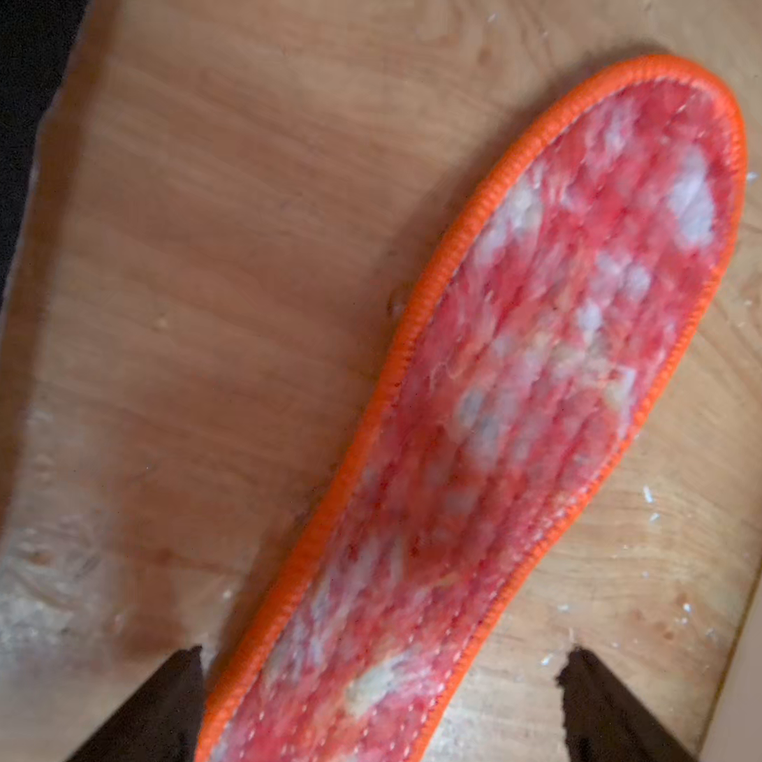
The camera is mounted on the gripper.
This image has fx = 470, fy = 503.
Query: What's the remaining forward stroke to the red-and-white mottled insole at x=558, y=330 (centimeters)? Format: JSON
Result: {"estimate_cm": 5.5}
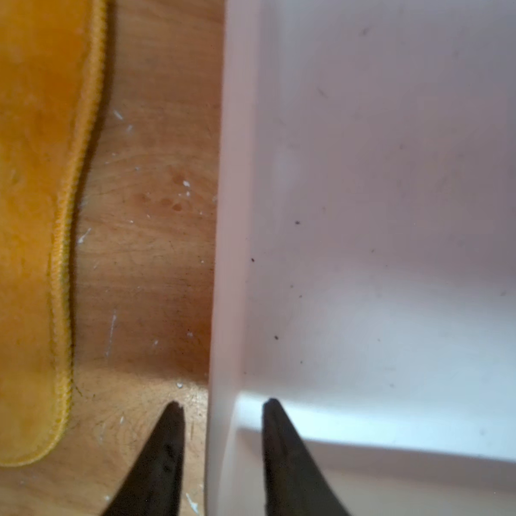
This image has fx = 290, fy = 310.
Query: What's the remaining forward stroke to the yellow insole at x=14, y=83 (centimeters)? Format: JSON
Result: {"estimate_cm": 8.2}
